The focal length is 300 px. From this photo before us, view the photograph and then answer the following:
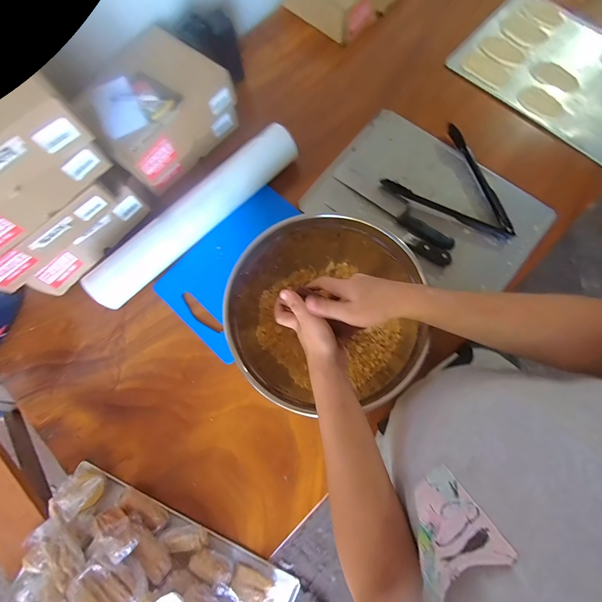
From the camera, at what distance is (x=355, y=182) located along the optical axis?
0.673 m

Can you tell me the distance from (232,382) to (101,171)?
17.99 inches

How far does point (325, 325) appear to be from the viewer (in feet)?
1.275

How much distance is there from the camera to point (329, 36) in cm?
76.9

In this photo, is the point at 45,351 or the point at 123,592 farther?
the point at 45,351

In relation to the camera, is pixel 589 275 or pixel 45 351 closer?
pixel 45 351

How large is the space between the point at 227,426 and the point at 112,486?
227 millimetres

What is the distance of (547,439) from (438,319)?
6.19 inches

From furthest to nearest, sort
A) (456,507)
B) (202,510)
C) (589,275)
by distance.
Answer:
(589,275) → (202,510) → (456,507)

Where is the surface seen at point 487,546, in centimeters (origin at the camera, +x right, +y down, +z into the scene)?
(12.4, 16.3, 19.7)

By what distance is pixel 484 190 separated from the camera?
65.0 cm

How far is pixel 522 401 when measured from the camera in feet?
0.907

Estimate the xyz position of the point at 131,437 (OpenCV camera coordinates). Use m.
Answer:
(-0.324, 0.262, 0.569)

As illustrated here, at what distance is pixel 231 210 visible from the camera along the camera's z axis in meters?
0.653

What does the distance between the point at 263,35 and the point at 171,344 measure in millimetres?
826

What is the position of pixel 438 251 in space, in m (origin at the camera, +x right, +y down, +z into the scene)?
(0.284, -0.103, 0.616)

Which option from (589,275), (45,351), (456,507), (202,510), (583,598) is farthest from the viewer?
(589,275)

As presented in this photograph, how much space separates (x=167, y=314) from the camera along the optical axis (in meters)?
0.619

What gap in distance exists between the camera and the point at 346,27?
736 mm

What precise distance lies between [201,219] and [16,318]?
1.459 ft

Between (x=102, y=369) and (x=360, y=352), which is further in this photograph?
(x=102, y=369)

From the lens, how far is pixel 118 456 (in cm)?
56.1

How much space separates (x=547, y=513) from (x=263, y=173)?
2.132ft
